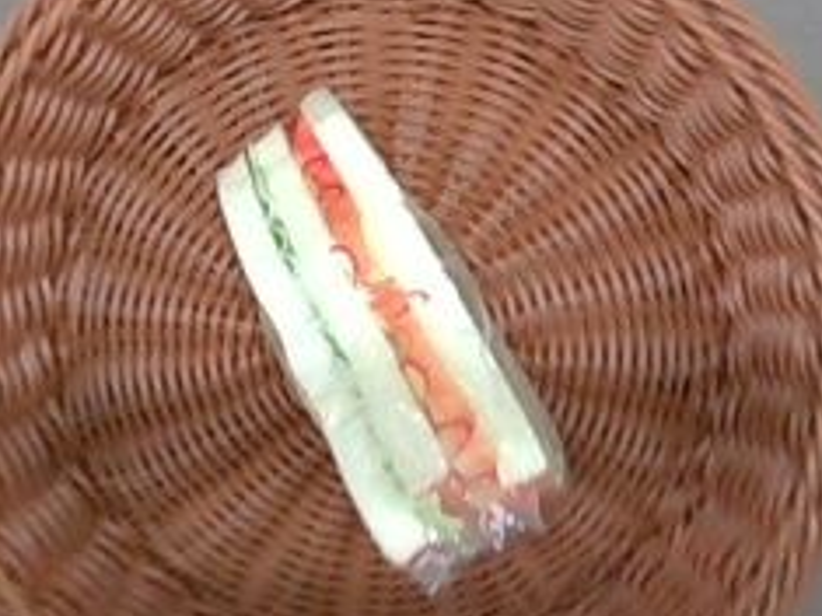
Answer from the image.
The sandwich near (383,341) measures 2.1 inches across.
The sandwich near (383,341) appears at a camera distance of 14.0 inches.
